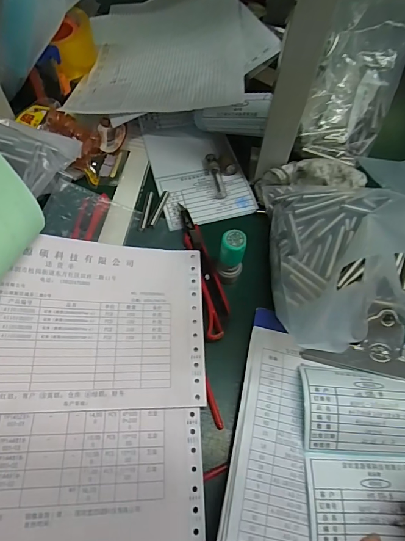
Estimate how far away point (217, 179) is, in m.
0.394
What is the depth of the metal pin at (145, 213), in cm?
38.0
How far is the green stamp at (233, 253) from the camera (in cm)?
31.9
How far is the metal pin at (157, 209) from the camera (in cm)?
38.2
